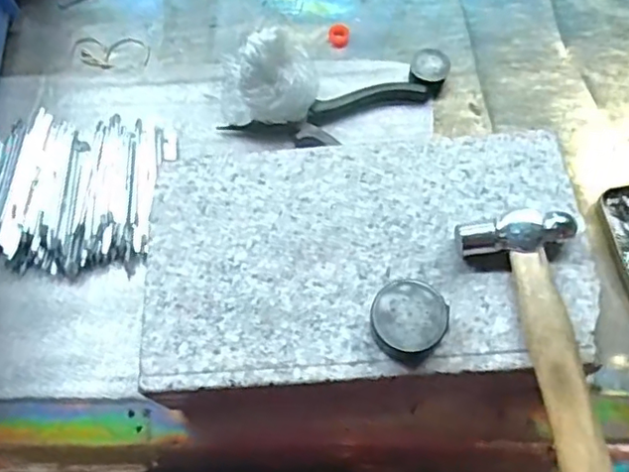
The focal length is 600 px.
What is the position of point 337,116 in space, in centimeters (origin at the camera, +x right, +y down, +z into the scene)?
(1.8, -9.3, 46.1)

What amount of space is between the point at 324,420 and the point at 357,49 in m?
0.300

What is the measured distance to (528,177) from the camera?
0.348 m

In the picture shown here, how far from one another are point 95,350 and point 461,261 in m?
0.248

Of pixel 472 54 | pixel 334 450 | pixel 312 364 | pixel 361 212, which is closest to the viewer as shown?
pixel 312 364

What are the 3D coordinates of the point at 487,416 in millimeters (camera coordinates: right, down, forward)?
(109, 114, 376)

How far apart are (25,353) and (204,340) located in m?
0.160

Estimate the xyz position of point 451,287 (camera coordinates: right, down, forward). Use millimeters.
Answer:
(75, 28, 324)

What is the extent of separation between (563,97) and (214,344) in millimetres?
328

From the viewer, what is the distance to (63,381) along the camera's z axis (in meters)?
0.393

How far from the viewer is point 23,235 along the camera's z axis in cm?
41.8

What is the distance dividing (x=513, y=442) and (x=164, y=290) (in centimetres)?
23.8

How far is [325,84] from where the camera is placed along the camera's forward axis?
471 mm

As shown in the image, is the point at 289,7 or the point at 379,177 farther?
the point at 289,7

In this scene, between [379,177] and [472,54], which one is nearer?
[379,177]

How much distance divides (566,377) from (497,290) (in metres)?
0.057

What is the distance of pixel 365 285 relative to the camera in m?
0.326

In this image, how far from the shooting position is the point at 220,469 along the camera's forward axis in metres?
0.399

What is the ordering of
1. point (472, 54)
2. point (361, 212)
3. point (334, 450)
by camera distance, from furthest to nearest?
point (472, 54) > point (334, 450) > point (361, 212)

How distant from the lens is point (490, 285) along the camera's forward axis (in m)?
0.323

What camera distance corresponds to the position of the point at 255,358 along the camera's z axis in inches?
12.38

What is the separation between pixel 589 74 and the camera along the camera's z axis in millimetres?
468

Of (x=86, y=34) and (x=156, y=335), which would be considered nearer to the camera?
(x=156, y=335)
